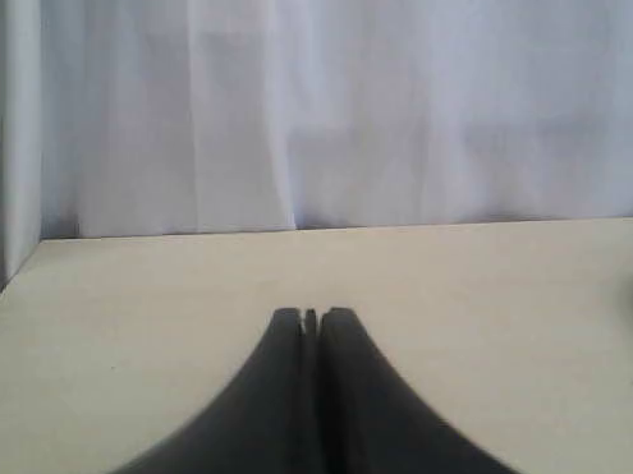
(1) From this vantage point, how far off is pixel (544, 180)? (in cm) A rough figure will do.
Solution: approx. 71 cm
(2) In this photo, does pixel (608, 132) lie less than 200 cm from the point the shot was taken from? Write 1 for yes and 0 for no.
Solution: 1
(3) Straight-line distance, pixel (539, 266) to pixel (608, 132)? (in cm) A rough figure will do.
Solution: approx. 19 cm
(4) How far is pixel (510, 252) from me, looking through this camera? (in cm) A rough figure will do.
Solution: approx. 65 cm
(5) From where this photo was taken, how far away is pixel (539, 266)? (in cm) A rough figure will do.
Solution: approx. 62 cm
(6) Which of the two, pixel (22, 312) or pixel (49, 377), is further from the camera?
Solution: pixel (22, 312)
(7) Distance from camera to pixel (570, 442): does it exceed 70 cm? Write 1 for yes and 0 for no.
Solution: 0
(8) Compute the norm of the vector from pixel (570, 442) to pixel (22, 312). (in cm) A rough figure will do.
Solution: approx. 46 cm
